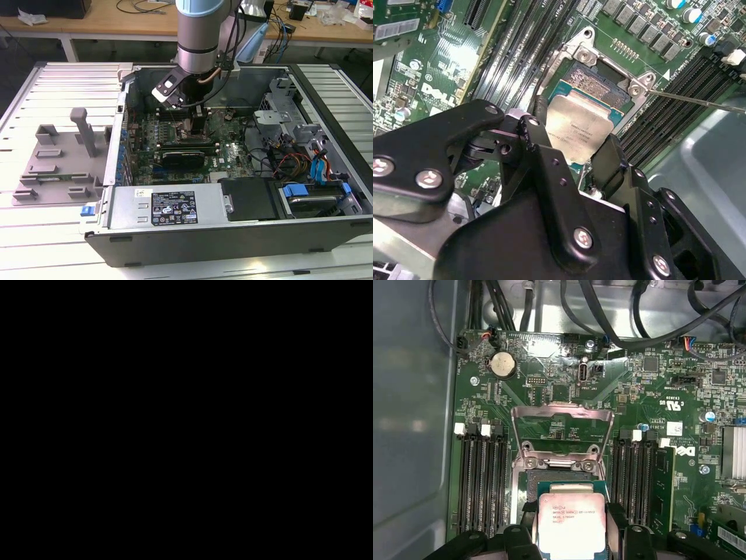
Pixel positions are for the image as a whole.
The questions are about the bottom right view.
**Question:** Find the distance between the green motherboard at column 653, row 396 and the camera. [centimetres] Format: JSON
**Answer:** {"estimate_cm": 19.3}

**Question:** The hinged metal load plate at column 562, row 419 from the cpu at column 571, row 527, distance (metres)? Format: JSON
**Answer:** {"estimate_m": 0.084}

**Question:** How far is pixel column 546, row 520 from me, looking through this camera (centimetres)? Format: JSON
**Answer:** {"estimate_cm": 14.2}

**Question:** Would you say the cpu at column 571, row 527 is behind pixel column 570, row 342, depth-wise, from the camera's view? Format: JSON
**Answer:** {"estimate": false}

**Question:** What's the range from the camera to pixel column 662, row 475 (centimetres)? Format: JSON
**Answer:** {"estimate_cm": 17.2}

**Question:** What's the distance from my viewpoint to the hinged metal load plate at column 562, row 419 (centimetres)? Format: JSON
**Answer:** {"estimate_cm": 19.3}

